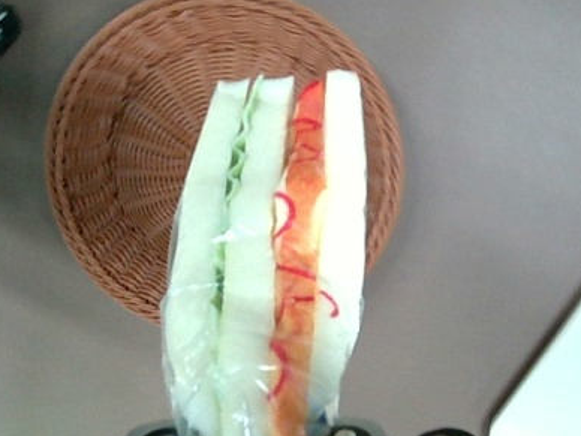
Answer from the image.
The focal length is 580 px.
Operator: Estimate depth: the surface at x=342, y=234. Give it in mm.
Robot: 151 mm.
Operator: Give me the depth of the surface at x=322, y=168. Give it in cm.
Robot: 15.9 cm.
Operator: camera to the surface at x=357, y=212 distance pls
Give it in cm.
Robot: 15.7 cm.
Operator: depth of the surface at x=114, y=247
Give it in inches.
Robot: 20.7 in.
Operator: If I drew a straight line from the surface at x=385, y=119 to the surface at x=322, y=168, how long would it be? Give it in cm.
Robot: 31.3 cm.
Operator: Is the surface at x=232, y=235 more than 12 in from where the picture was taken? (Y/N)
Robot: N.
